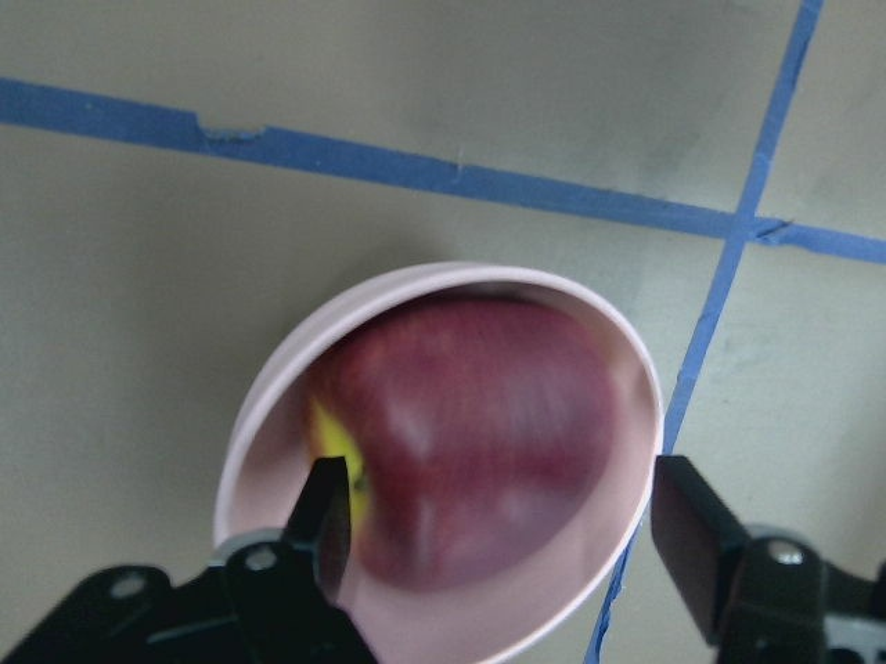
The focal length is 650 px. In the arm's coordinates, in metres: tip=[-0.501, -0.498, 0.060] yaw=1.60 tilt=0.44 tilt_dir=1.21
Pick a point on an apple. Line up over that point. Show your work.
Apple: pixel (465, 407)
Where the gripper would land: (496, 480)
Error right in the image ≈ -0.005 m
Error up in the image ≈ 0.018 m
Image right, in the arm's axes = (cos(yaw), sin(yaw)) = (cos(1.60), sin(1.60)) = (-0.029, 1.000)
Image up, in the arm's axes = (-sin(yaw), cos(yaw)) = (-1.000, -0.029)
Move = error right · image right + error up · image up = -0.005 · (-0.029, 1.000) + 0.018 · (-1.000, -0.029) = (-0.018, -0.006) m
New position = tip + move = (-0.501, -0.498) + (-0.018, -0.006) = (-0.519, -0.504) m
Length of the move = √((-0.018)² + (-0.006)²) = 0.019 m
Lined up before moving (within 0.02 m)? 0.019 < 0.02, so yes
